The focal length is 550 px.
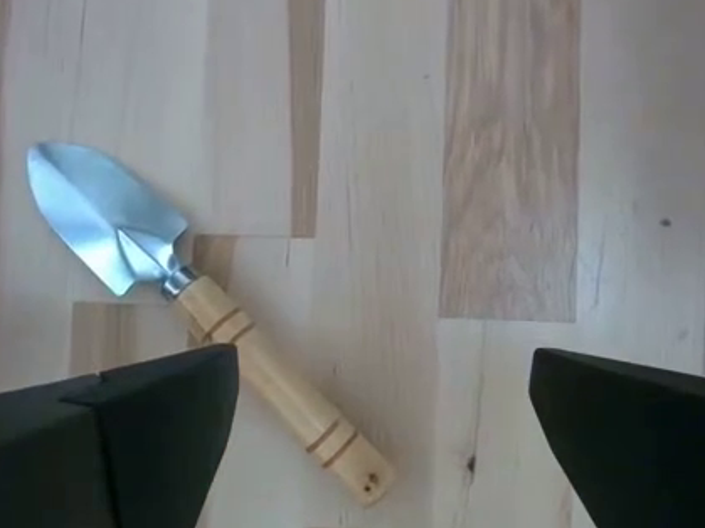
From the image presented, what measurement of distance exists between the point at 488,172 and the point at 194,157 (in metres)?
0.106

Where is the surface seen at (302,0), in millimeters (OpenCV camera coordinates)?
(-19, -97, 201)

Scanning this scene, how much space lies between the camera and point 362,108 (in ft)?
0.646

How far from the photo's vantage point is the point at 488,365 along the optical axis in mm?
188

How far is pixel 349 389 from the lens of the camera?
190 mm

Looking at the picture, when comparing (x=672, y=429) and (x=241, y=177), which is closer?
(x=672, y=429)

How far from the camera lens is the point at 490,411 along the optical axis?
187mm

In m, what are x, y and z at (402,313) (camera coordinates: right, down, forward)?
(0.017, 0.017, 0.191)

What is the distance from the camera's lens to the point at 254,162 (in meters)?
0.197

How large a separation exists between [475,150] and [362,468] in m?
0.115

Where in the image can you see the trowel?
(209, 335)

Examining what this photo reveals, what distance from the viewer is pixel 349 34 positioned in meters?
0.199

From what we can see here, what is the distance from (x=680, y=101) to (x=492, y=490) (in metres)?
0.149

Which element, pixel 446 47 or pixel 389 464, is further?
pixel 446 47

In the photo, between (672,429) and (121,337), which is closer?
(672,429)

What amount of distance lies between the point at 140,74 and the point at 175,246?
2.65 inches

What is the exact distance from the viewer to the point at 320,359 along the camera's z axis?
191 mm

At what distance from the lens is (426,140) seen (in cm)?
19.5
